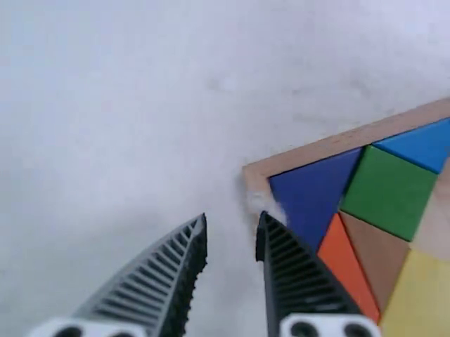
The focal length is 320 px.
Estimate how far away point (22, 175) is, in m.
0.16
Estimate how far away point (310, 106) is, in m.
0.17
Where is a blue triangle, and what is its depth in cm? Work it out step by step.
Pixel: (424, 147)
Endpoints: (411, 131), (424, 168)
Span in the image = √((424 - 411)² + (168 - 131)²) = 39 px
True span ≈ 1.9 cm
Depth = focal length · true span / span in the image = 320 · 1.9 / 39 = 15.6 cm
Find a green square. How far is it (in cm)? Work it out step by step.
Pixel: (389, 189)
Endpoints: (375, 225), (403, 160)
Span in the image = √((403 - 375)² + (225 - 160)²) = 71 px
True span ≈ 3.5 cm
Depth = focal length · true span / span in the image = 320 · 3.5 / 71 = 15.8 cm
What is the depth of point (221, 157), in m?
0.16
